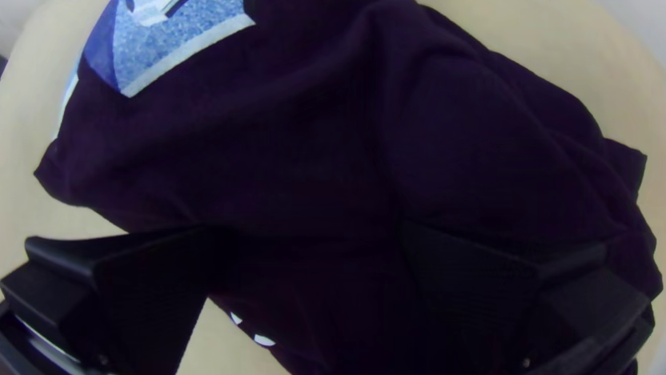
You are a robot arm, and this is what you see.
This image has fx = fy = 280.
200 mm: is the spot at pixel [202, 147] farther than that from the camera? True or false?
False.

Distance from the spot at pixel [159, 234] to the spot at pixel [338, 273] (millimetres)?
62

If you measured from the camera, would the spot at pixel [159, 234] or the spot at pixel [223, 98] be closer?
spot at pixel [159, 234]

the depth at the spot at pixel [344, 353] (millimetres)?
95

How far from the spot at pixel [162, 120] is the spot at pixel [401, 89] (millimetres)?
99

